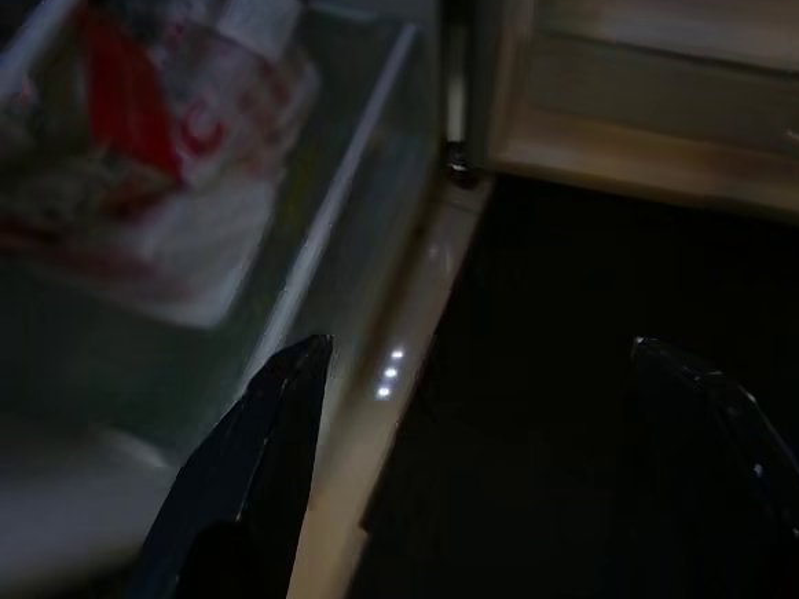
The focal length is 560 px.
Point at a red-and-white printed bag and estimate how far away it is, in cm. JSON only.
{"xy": [131, 145], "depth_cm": 37.0}
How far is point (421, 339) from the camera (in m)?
0.75
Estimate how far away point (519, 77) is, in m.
0.59
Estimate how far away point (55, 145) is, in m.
0.34
